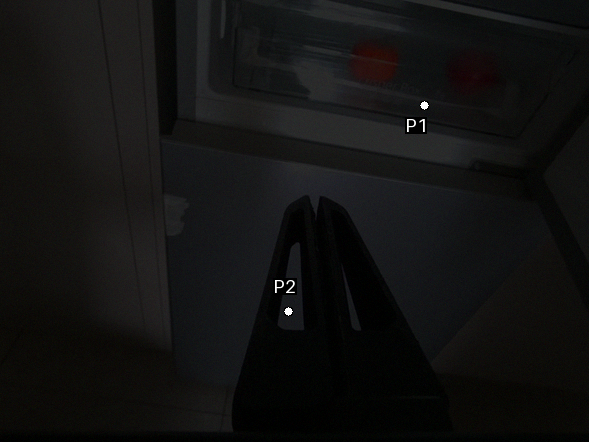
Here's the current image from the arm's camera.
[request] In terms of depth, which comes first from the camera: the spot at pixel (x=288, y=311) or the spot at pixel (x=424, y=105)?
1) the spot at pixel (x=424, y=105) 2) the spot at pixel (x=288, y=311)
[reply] 1
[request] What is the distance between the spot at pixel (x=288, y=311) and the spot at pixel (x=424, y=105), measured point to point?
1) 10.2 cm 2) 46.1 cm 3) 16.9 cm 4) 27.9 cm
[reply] 2
